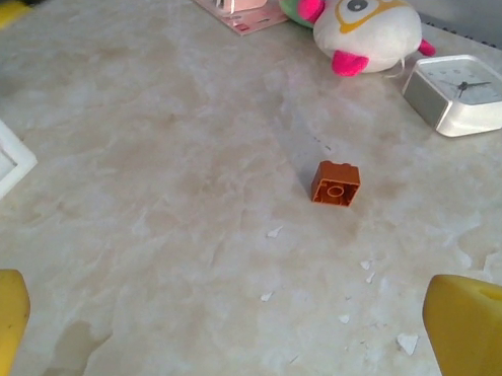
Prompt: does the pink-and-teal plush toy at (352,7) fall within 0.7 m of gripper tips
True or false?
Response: true

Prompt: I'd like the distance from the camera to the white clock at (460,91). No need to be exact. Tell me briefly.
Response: It's roughly 0.41 m from the lens.

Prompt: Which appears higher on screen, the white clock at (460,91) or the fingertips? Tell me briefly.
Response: The white clock at (460,91) is higher in the shot.

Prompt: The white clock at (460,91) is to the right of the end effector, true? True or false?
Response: true

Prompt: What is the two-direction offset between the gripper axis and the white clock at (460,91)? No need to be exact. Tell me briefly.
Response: Go 0.24 m to the right and 0.05 m down.

